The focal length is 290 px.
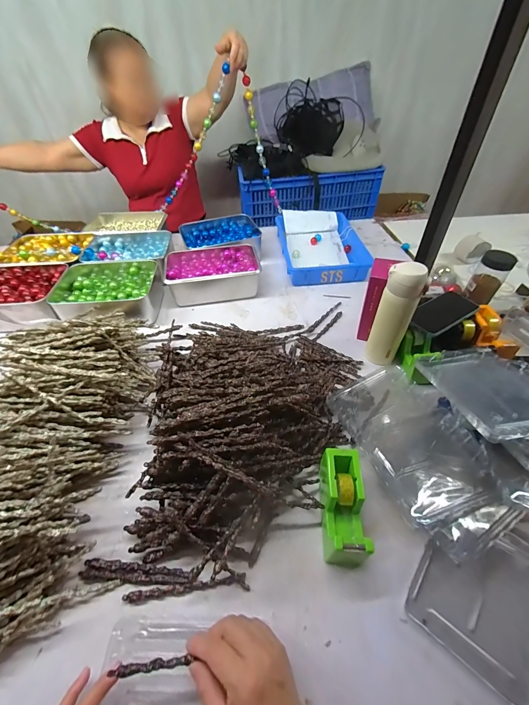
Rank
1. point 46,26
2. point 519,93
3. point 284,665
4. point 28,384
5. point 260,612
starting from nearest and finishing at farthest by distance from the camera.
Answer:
point 284,665, point 260,612, point 28,384, point 46,26, point 519,93

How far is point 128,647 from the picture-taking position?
34.0 cm

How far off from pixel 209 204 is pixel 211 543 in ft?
5.770

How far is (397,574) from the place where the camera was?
1.257 feet

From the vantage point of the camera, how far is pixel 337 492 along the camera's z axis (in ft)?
1.277

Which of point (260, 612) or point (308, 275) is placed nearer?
point (260, 612)

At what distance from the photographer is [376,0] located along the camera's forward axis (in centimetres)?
132.5

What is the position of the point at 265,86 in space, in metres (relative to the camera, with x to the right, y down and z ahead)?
(0.003, -1.239, 1.365)

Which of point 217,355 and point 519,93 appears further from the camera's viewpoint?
point 519,93

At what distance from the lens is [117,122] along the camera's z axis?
1.057 m

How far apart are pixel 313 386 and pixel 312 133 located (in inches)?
49.75

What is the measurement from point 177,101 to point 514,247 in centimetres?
123.7

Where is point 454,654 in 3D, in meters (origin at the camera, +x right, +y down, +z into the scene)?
(0.216, 0.342, 0.332)

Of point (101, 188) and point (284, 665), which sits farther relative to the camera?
point (101, 188)

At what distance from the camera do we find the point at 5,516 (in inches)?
14.05

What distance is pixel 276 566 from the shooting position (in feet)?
1.311

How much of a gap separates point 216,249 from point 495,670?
3.040 ft

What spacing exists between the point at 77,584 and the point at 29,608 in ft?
0.162

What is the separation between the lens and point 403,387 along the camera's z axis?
586 mm

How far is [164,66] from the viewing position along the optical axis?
1.335m

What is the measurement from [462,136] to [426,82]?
57.12 inches

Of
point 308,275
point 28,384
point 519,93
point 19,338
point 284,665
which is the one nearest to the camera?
point 284,665

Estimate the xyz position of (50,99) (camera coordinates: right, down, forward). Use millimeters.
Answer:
(-999, -1181, 1368)
